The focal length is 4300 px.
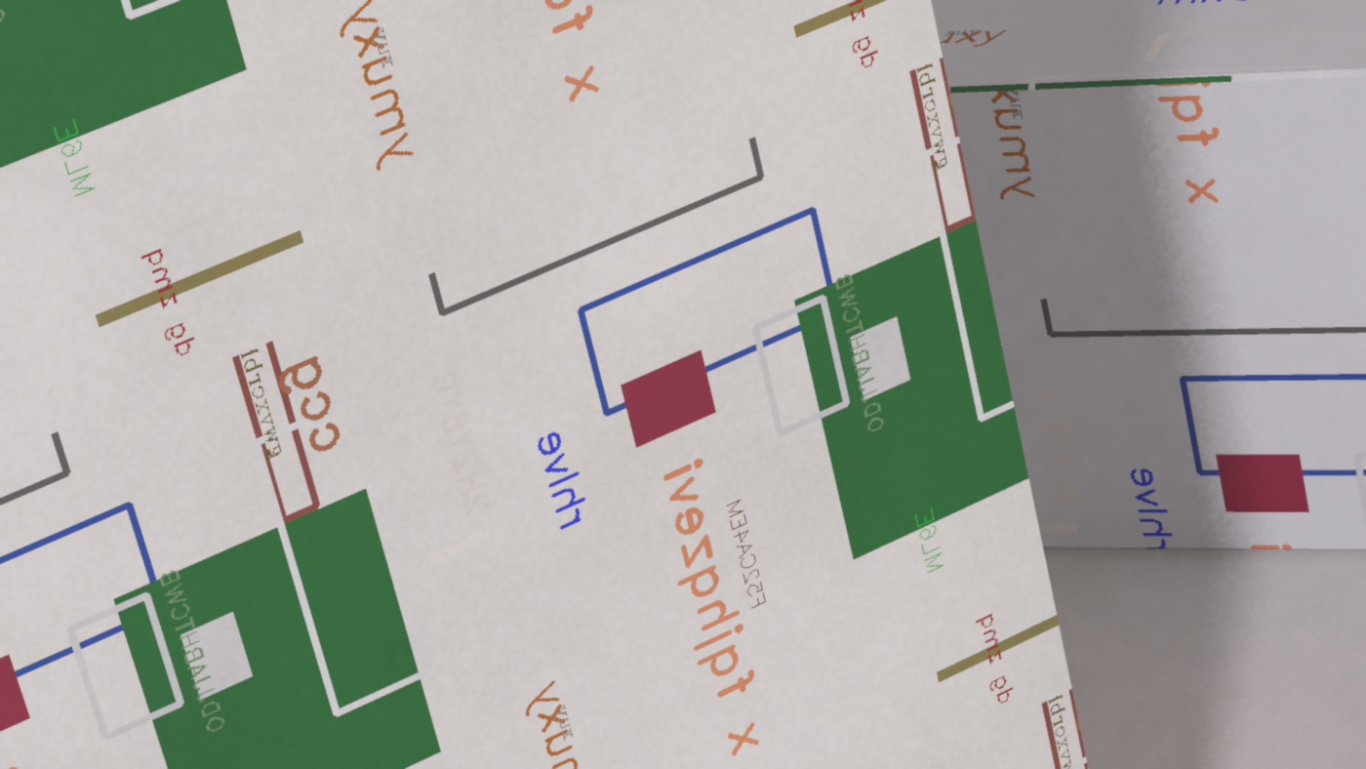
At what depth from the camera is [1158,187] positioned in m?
0.603

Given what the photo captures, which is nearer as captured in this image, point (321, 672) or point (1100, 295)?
point (321, 672)

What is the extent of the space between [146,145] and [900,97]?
0.082 meters

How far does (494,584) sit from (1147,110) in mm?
189

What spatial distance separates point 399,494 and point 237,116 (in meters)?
0.045

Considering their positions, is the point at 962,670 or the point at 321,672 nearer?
the point at 321,672

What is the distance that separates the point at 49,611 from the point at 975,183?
228 millimetres

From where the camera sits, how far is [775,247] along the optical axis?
1.451 feet

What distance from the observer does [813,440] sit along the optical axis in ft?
1.483

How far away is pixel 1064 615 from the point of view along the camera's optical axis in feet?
2.048

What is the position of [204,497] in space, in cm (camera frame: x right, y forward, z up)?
(-4.7, 42.0, -1.1)

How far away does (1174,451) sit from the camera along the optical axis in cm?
62.4

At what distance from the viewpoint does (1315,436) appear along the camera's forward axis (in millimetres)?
614

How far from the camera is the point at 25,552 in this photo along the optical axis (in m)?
0.413

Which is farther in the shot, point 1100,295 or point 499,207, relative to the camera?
point 1100,295

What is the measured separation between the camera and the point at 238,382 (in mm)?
418

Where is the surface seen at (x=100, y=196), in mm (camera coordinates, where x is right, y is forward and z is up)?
(-55, 405, 18)

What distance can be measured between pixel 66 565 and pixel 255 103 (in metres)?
0.048

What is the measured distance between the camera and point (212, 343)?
416 millimetres

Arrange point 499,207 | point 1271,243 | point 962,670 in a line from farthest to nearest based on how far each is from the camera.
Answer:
point 1271,243, point 962,670, point 499,207

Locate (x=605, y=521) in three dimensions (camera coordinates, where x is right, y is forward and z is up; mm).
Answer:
(-8, 443, -14)

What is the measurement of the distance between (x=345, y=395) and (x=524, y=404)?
0.020m

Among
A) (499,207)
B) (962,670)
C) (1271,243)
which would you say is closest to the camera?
(499,207)
